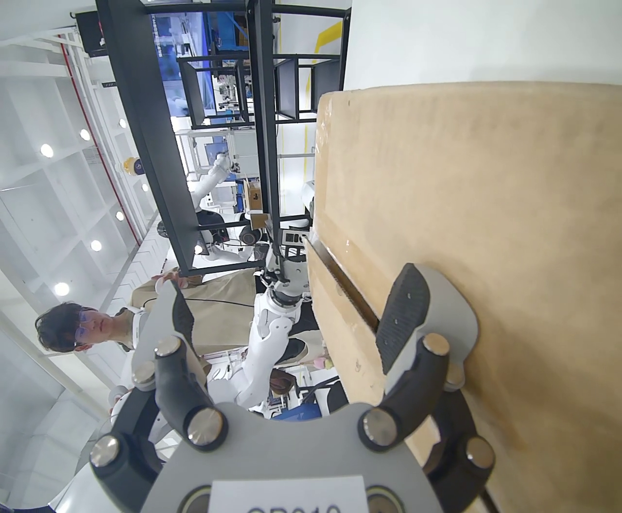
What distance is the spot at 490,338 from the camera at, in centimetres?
7.7 centimetres or so.
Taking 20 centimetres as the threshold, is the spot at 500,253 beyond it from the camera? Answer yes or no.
no
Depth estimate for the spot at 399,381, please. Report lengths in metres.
Around 0.066 metres.
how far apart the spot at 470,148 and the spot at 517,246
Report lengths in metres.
Best guess: 0.033 metres.
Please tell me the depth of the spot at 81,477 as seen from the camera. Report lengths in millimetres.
368 millimetres from the camera.
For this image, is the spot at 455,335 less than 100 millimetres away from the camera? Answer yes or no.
yes
